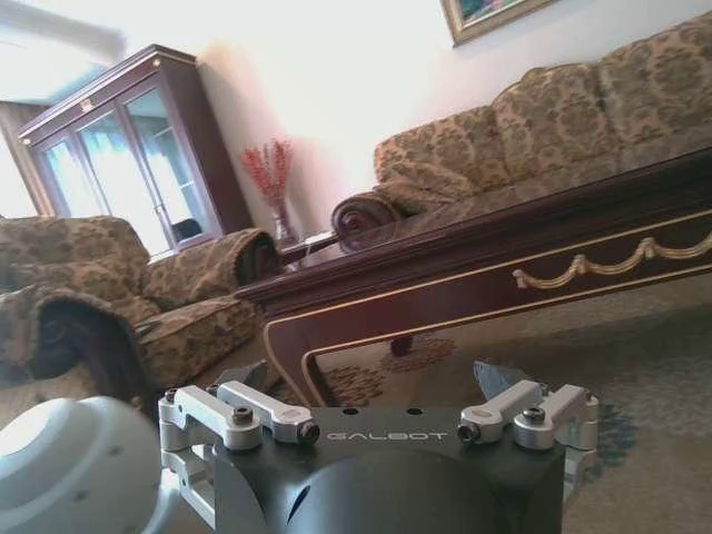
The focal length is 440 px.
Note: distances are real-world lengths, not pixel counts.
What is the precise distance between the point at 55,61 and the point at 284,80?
1632 millimetres

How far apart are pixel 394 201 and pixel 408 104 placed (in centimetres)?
100.4

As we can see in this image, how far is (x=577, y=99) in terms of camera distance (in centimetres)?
221.9

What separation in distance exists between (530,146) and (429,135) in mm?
552

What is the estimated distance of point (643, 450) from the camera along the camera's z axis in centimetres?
79.6

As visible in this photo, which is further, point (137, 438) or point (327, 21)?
point (327, 21)

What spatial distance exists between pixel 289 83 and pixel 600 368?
8.785ft

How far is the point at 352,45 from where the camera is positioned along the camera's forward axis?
9.257 ft

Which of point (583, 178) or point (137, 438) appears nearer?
point (137, 438)

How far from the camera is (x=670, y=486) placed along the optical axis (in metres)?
0.70

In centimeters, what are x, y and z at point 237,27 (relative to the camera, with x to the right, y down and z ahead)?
(-79.7, -171.5, 305.4)

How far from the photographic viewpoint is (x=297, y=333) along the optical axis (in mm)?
1028

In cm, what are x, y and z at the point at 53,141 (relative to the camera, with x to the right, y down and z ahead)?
(-227.2, -98.2, 330.9)

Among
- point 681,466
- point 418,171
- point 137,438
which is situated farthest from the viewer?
point 418,171

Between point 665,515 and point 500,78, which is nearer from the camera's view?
point 665,515

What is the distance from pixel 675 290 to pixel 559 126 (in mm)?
1163

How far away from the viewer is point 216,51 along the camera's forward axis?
315.0cm

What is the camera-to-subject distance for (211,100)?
3.25m

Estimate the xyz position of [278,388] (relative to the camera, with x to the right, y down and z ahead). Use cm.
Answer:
(-28.6, 47.5, 173.8)

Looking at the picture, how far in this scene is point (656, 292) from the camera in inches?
57.62

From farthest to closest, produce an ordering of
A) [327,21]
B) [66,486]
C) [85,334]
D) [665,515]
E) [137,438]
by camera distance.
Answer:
[327,21] → [85,334] → [665,515] → [137,438] → [66,486]

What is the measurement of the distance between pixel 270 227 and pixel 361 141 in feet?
3.06

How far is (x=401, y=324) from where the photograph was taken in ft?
3.07
